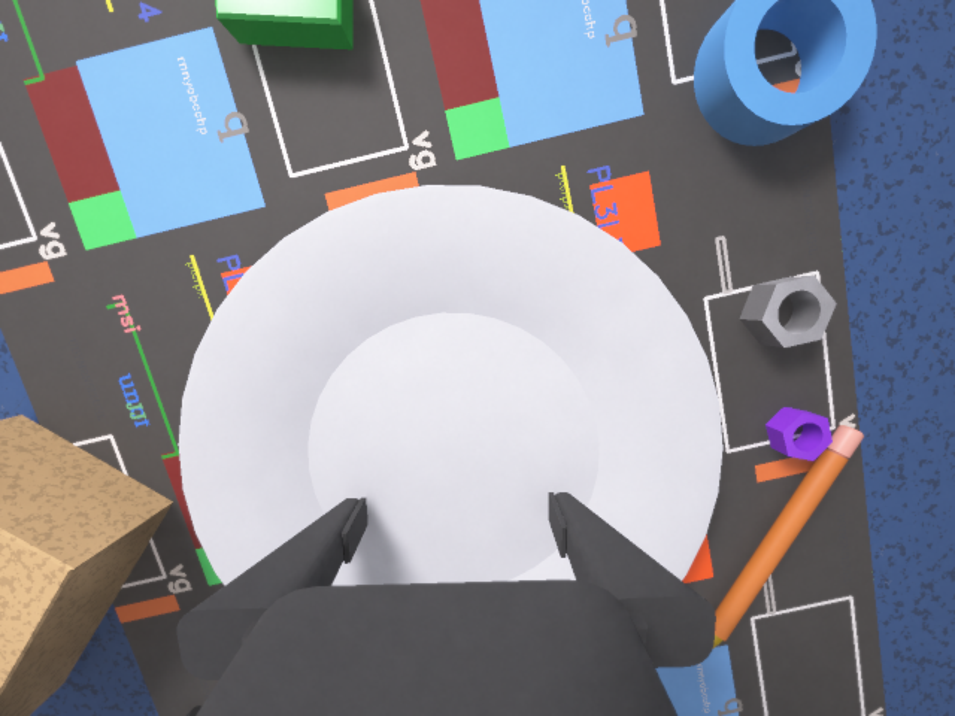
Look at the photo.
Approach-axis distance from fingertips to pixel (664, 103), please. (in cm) 0.9
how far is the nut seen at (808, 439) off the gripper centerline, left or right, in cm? 15.3 to the right
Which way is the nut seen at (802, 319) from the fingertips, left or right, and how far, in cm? 14.3 to the right
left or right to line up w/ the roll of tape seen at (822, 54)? right
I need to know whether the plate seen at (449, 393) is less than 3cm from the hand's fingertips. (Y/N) N
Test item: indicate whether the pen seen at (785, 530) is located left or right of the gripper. right
